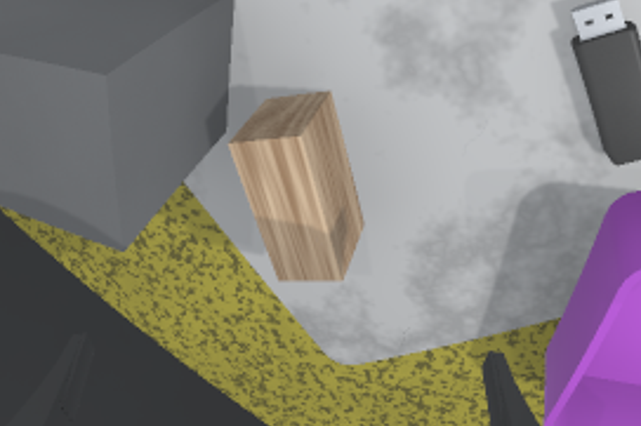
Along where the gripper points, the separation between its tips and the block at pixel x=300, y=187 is 55 millimetres.
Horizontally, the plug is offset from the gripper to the right.
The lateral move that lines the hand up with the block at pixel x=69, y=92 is 52 millimetres left.
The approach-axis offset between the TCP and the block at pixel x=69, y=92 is 33 millimetres.
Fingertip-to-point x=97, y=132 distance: 70 millimetres.
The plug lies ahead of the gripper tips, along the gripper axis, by 57 millimetres.
